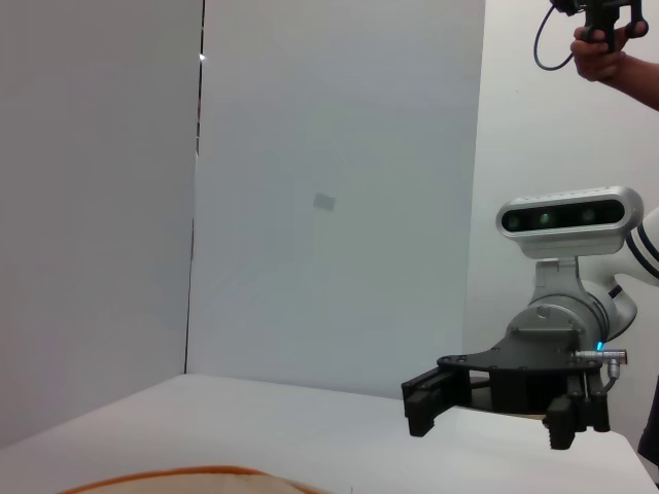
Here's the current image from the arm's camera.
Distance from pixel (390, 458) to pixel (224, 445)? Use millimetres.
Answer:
I'd say 170 mm.
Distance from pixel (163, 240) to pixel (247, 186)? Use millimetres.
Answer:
I'd say 144 mm.
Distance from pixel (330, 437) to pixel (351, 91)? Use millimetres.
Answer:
I'd say 463 mm.
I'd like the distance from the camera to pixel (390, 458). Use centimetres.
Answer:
I'd estimate 63.7 cm.
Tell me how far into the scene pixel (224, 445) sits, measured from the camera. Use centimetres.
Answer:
The depth is 64.9 cm.
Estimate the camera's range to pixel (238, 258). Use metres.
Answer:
0.905 m or so.
